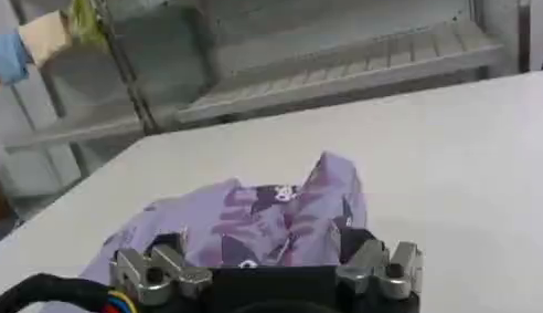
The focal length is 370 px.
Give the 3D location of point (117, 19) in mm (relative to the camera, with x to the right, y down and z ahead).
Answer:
(-438, -388, 1015)

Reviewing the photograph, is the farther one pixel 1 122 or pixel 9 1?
pixel 1 122

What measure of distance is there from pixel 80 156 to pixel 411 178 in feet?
6.37

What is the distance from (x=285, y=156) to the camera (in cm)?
49.0

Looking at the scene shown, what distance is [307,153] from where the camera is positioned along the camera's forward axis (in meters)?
0.48

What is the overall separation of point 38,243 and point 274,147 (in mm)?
344

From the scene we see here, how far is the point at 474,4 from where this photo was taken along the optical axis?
1114 mm

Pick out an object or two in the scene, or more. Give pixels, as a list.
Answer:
- shirt [261, 207]

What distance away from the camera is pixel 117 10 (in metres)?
1.02

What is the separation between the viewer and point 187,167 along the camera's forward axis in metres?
0.56

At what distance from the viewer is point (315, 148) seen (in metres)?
0.48

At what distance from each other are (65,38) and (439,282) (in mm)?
1345

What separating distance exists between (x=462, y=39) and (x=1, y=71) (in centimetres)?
159.3

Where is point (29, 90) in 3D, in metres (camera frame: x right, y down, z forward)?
(-1.306, -0.356, 1.896)

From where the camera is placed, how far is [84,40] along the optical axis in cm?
116.4

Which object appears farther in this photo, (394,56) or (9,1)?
(9,1)

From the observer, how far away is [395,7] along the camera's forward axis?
119.1 cm

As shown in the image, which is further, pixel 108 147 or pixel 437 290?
pixel 108 147
